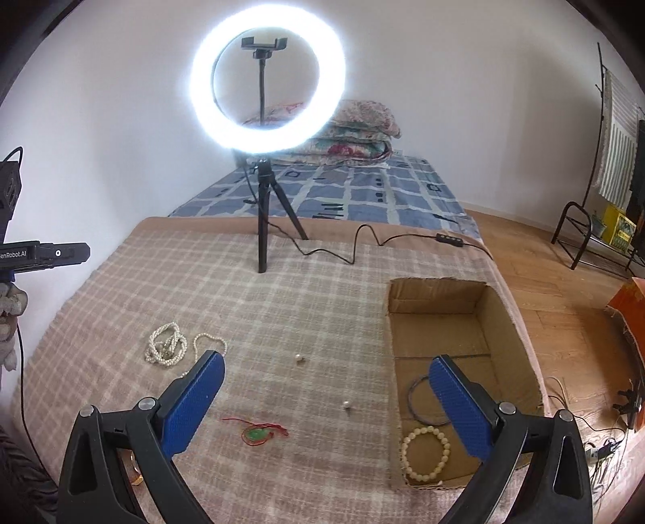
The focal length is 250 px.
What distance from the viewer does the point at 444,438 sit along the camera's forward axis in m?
0.205

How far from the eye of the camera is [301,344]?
0.326 metres

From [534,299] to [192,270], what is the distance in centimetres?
128.6

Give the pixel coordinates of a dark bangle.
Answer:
(415, 399)

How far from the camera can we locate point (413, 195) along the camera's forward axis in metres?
0.816

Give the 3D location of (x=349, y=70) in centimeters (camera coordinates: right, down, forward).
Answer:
(15.0, -128.0, 110.5)

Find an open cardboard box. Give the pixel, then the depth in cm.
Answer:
[512,343], 24.7 cm

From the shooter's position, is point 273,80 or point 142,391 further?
point 273,80

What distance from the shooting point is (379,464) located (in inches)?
7.97

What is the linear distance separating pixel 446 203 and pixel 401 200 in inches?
7.39

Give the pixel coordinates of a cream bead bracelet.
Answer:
(425,454)

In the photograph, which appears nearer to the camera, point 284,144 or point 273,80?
point 284,144

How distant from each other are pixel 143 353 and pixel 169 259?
0.845 ft

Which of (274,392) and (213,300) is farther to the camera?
(213,300)

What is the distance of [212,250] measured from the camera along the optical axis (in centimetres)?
50.6

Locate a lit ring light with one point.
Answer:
[268,83]

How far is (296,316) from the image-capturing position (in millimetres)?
366

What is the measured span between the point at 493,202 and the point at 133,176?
2042mm

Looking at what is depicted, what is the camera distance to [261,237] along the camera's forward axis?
17.57 inches

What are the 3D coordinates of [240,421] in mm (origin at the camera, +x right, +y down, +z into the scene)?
(-96, 162, 239)

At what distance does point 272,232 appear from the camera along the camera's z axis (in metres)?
0.557
